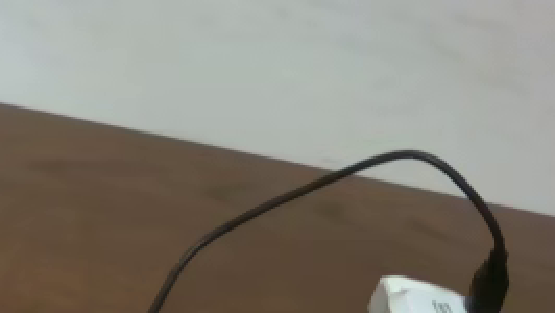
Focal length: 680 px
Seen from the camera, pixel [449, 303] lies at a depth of 36 centimeters.
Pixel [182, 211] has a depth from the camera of 50 centimeters.
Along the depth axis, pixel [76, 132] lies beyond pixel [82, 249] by 16 centimeters.
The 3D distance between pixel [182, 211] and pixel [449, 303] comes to 21 centimeters.
